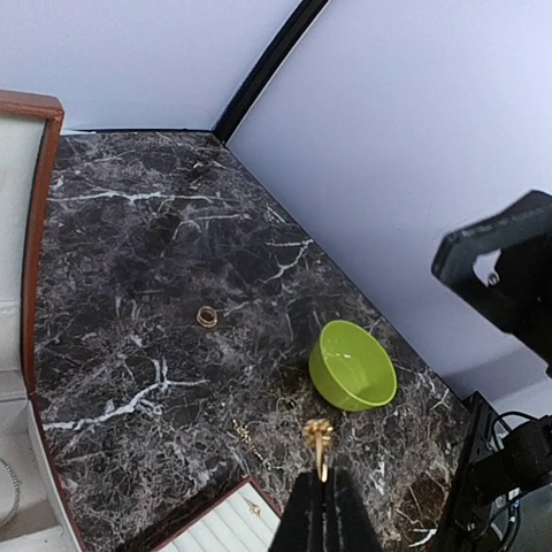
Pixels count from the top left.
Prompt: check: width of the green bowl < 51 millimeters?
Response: Nope.

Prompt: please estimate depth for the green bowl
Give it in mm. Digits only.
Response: 477

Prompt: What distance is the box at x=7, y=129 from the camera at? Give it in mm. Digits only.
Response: 125

